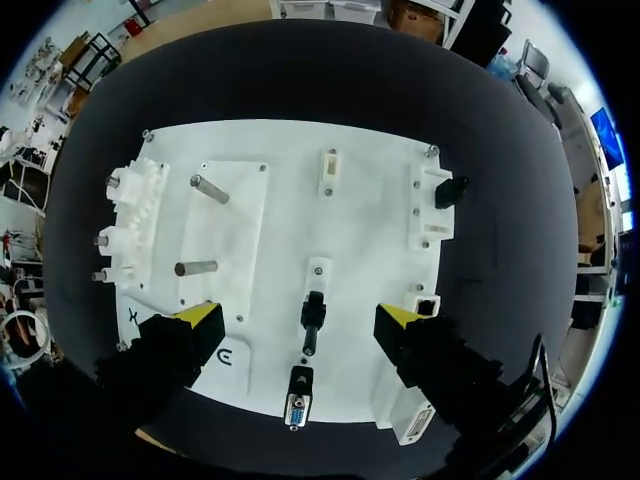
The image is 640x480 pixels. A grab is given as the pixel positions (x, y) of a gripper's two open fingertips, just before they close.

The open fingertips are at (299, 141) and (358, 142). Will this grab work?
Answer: No

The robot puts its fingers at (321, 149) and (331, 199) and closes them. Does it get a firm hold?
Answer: Yes

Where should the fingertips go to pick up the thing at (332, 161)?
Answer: [[305, 172], [353, 174]]

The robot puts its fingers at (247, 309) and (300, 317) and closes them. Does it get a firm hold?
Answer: No

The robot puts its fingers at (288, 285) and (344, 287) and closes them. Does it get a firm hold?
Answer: No

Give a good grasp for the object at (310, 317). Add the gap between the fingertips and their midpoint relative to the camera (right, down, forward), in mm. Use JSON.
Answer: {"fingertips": [[285, 311], [340, 317]], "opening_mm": 28, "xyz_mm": [3, 42, 103]}

